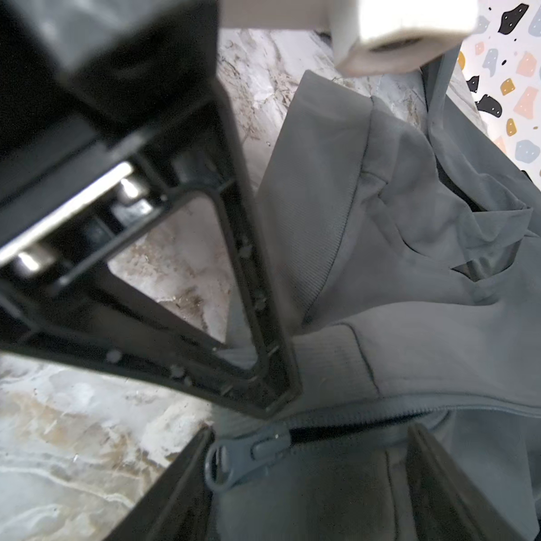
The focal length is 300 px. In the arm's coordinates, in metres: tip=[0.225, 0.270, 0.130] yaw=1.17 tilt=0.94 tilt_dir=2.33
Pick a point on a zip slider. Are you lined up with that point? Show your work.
Zip slider: pixel (234, 457)
Where the gripper would land, going straight down: (304, 439)
Error right in the image ≈ -0.022 m
Error up in the image ≈ -0.003 m
Image right, in the arm's axes = (cos(yaw), sin(yaw)) = (cos(1.17), sin(1.17)) = (0.390, 0.921)
Image up, in the arm's axes = (-sin(yaw), cos(yaw)) = (-0.921, 0.390)
Move = error right · image right + error up · image up = -0.022 · (0.390, 0.921) + (-0.003) · (-0.921, 0.390) = (-0.006, -0.021) m
New position = tip + move = (0.225, 0.270) + (-0.006, -0.021) = (0.219, 0.249) m
Distance to move = √((-0.006)² + (-0.021)²) = 0.022 m
Lined up (within 0.02 m)? 0.022 ≥ 0.02, so no
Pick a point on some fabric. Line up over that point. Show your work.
Fabric: pixel (399, 235)
Where the gripper would land, going straight down: (304, 439)
Error right in the image ≈ 0.138 m
Error up in the image ≈ 0.138 m
Image right, in the arm's axes = (cos(yaw), sin(yaw)) = (cos(1.17), sin(1.17)) = (0.390, 0.921)
Image up, in the arm's axes = (-sin(yaw), cos(yaw)) = (-0.921, 0.390)
Move = error right · image right + error up · image up = 0.138 · (0.390, 0.921) + 0.138 · (-0.921, 0.390) = (-0.073, 0.181) m
New position = tip + move = (0.225, 0.270) + (-0.073, 0.181) = (0.152, 0.451) m
Distance to move = √((-0.073)² + 0.181²) = 0.195 m
Lined up before moving (within 0.02 m)? 0.195 ≥ 0.02, so no
